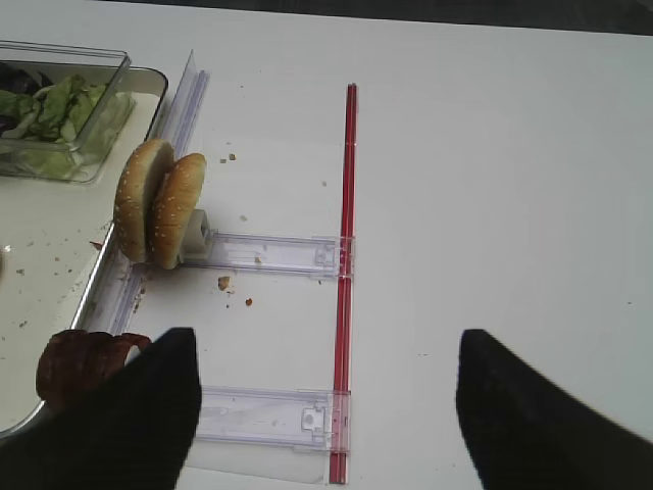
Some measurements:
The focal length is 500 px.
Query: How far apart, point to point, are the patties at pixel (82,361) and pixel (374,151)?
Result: The patties at pixel (82,361) and pixel (374,151) sit about 12.3 inches from each other.
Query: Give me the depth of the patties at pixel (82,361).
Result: Along the camera's viewing axis, the patties at pixel (82,361) is 11.0 inches out.
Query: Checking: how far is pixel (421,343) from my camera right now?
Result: Seen from the camera, pixel (421,343) lies at a depth of 14.3 inches.
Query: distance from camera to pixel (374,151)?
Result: From the viewpoint of this photo, pixel (374,151) is 19.0 inches away.
